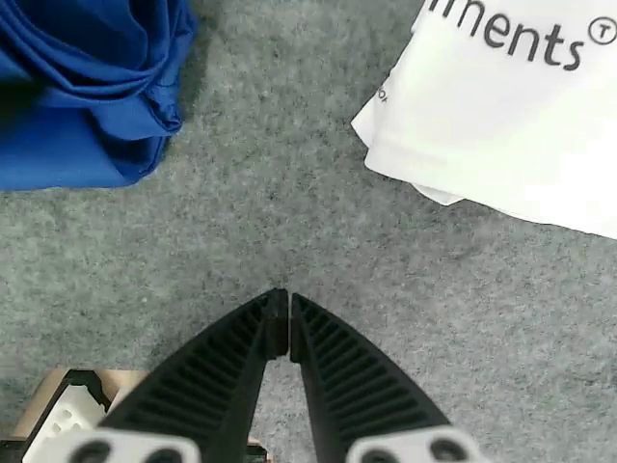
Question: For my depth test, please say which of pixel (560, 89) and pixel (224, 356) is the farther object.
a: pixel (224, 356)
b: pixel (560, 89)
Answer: b: pixel (560, 89)

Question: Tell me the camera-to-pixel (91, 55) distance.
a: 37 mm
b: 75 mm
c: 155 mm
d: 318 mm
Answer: c: 155 mm

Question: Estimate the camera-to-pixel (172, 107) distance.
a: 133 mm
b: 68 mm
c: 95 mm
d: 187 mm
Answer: d: 187 mm

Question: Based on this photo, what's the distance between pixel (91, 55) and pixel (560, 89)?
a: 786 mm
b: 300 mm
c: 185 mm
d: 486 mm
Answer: c: 185 mm

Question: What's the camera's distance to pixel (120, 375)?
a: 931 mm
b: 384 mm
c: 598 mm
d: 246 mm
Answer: d: 246 mm

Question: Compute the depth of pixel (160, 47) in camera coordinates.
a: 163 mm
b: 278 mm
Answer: a: 163 mm

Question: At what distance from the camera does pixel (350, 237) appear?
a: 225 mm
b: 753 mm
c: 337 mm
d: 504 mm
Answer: a: 225 mm

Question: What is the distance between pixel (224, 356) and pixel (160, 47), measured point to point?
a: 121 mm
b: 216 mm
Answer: a: 121 mm

